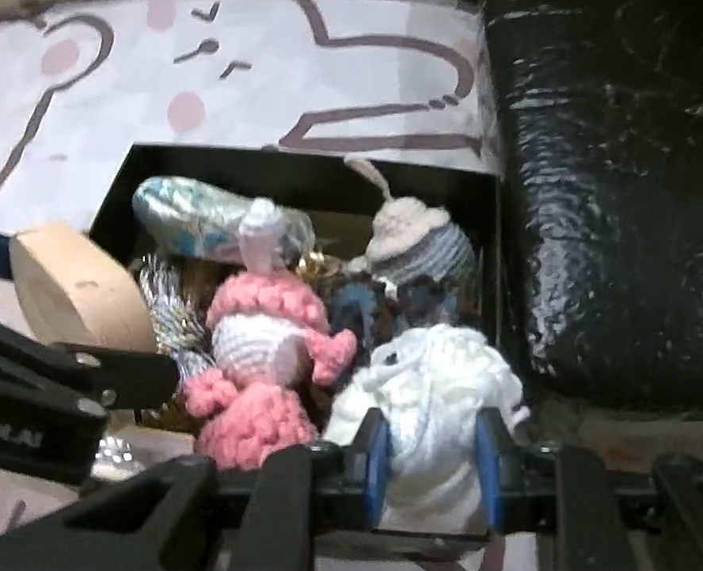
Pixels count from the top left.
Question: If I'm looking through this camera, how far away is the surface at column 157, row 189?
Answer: about 26.3 cm

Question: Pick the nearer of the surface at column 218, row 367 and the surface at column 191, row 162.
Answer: the surface at column 218, row 367

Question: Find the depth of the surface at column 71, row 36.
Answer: about 45.5 cm

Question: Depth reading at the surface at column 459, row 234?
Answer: about 28.5 cm

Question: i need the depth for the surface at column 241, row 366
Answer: about 24.5 cm

